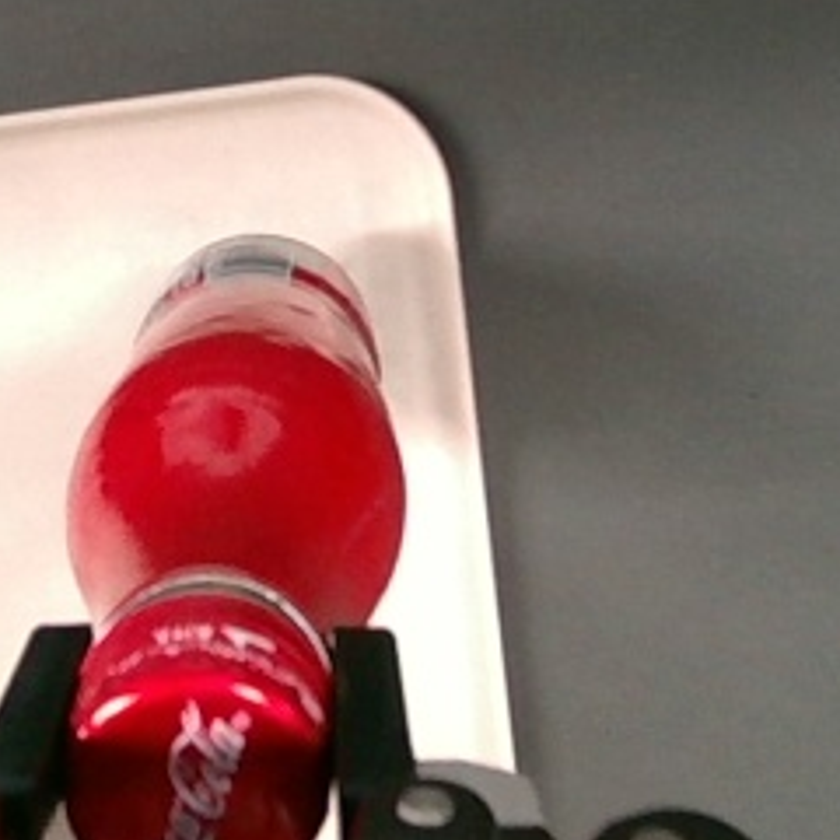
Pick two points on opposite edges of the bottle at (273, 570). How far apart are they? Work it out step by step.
True span ≈ 4.2 cm
Edge pixels: (75, 570), (390, 570)
Span in the image = 390 - 75 = 315 px
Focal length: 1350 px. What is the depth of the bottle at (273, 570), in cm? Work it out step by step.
Distance from the camera = focal length · true span / span in the image = 1350 · 4.2 / 315 = 18.0 cm
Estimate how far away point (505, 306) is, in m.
0.349
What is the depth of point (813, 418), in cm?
34.3
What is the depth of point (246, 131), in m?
0.350
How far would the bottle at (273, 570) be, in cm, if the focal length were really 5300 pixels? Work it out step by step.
Distance from the camera = focal length · true span / span in the image = 5300 · 4.2 / 315 = 70.7 cm
